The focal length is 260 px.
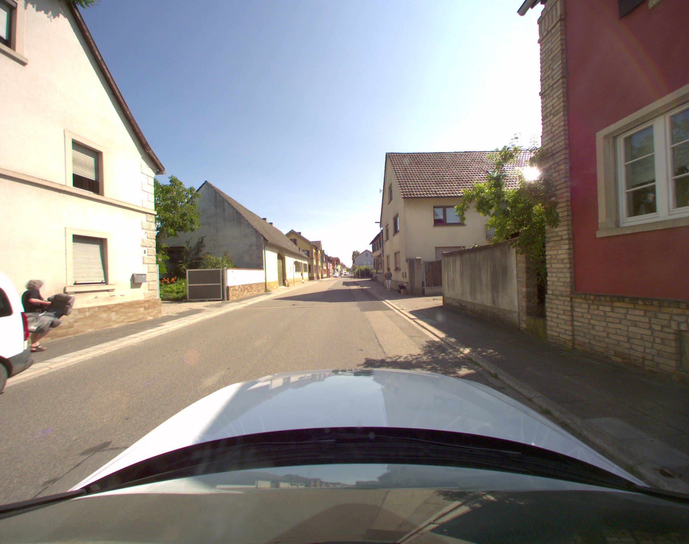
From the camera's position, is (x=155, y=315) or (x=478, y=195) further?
(x=155, y=315)

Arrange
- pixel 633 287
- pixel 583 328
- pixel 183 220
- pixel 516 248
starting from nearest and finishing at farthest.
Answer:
pixel 633 287 < pixel 583 328 < pixel 516 248 < pixel 183 220

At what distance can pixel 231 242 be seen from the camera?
860 inches

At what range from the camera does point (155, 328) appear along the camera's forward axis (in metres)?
7.74

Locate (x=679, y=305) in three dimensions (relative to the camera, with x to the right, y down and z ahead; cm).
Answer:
(378, 40, 296)

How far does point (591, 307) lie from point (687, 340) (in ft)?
3.50

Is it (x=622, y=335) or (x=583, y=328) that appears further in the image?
(x=583, y=328)

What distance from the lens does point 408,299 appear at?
12874mm

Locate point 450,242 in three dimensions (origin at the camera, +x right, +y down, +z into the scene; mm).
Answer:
(6403, -1746, 16323)

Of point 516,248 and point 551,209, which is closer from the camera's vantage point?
point 551,209

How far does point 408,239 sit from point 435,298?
4.98 metres

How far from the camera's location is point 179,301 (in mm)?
15061

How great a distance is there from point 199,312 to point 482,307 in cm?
1091

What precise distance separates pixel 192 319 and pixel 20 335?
5.80m

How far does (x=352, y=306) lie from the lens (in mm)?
11262

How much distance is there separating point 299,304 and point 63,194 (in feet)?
29.1

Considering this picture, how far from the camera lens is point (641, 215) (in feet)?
11.8

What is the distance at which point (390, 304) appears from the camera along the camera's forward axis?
1159cm

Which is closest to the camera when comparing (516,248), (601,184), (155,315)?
(601,184)

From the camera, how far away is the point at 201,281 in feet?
49.5

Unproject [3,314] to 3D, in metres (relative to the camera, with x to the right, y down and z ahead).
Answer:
(-4.64, 0.59, 3.46)

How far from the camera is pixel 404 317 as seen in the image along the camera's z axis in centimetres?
849

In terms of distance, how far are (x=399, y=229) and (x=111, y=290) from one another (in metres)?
14.9
